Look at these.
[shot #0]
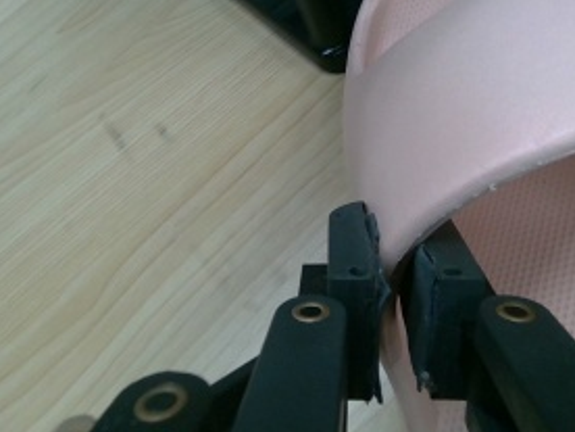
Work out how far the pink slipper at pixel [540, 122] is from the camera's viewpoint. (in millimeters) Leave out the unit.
71
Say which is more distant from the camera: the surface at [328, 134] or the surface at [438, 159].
surface at [328, 134]
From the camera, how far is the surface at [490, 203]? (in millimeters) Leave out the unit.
147
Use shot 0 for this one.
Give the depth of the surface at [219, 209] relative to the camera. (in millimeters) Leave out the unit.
206
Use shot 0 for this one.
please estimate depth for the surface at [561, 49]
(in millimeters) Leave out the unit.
74
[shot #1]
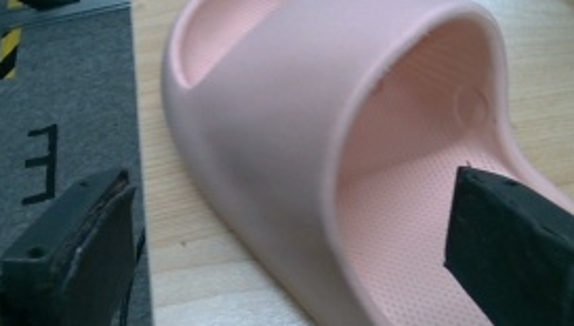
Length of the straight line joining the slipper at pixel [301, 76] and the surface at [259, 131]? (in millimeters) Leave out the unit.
22
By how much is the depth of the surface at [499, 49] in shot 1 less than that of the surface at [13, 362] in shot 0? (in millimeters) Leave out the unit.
62
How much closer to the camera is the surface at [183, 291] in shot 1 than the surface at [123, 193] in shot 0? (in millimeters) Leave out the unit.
51
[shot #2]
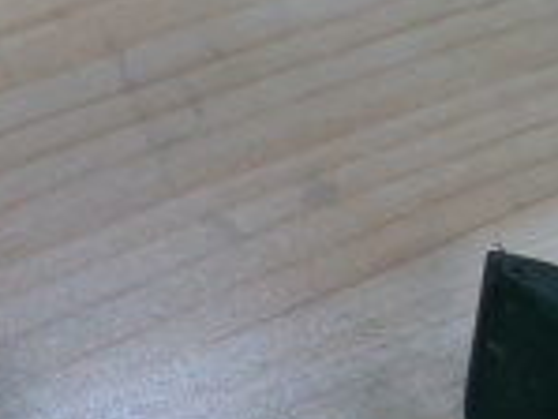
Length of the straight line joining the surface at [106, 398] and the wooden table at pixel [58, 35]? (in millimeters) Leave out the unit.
66
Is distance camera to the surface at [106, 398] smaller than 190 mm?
Yes
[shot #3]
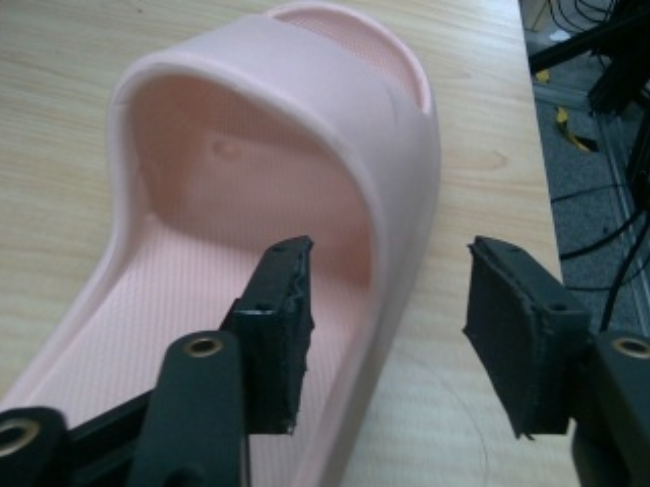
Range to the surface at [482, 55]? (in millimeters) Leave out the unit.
262
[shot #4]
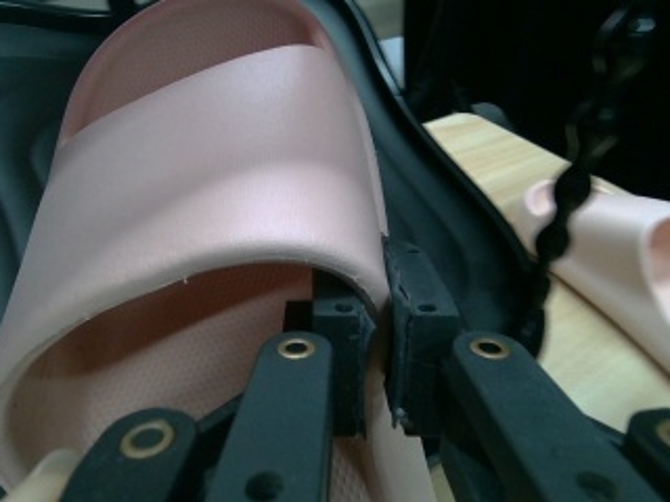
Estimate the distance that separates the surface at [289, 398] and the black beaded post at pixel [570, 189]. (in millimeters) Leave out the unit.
174
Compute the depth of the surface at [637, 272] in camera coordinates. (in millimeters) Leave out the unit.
332
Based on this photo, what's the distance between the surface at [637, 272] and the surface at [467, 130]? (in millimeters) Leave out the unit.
316
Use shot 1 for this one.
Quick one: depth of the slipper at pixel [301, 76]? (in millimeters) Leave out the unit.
137
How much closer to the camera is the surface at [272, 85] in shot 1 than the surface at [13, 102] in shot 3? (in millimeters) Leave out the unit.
60
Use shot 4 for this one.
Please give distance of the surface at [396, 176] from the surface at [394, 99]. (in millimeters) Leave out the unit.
49
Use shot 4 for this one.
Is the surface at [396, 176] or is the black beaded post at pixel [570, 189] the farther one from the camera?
surface at [396, 176]
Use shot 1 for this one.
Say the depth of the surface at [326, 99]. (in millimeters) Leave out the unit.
128
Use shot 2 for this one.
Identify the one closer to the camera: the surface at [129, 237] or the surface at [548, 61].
surface at [129, 237]
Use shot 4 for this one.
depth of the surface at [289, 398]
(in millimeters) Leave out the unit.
60
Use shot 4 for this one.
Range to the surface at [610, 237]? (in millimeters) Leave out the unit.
343
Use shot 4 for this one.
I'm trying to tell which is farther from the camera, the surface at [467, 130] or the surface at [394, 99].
surface at [467, 130]
